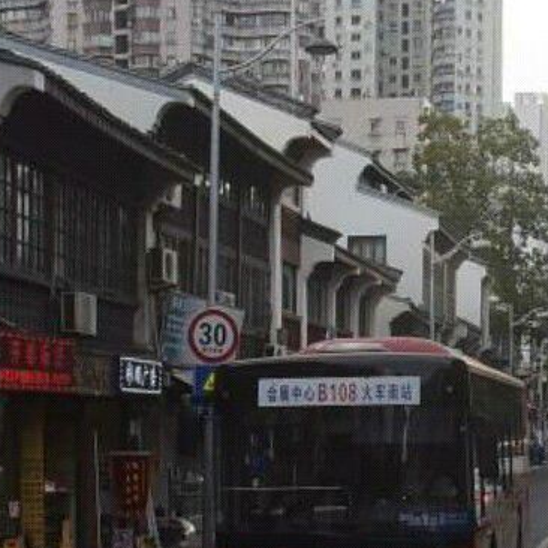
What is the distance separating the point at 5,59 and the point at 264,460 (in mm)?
6517

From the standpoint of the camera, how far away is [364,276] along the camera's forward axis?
4352 cm

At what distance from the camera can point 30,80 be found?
53.8ft

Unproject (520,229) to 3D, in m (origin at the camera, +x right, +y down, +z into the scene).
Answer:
(13.67, -2.44, 77.51)

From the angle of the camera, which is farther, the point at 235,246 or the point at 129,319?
the point at 235,246

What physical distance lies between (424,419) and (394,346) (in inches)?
40.0

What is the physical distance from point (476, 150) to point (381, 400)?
65485mm

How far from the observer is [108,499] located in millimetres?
21654

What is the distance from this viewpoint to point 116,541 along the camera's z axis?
2143 cm

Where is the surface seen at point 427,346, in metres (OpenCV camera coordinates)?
(1.42, 0.67, 12.88)

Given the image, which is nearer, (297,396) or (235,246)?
(297,396)

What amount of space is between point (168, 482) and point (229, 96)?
1394 cm

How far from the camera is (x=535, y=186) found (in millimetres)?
75918

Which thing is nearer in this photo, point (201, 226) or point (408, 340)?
point (408, 340)

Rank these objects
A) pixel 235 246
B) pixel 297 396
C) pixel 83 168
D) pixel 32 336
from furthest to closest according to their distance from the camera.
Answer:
1. pixel 235 246
2. pixel 83 168
3. pixel 32 336
4. pixel 297 396

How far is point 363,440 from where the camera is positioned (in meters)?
12.2

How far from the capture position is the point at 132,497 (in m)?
21.4

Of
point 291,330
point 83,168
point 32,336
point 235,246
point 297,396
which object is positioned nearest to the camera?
point 297,396

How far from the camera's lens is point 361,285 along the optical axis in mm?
44383

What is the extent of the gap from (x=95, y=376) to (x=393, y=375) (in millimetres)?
7985

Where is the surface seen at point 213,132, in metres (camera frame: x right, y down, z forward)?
(-0.94, -2.20, 21.71)

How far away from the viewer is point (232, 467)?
12.4 metres

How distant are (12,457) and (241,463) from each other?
22.5ft
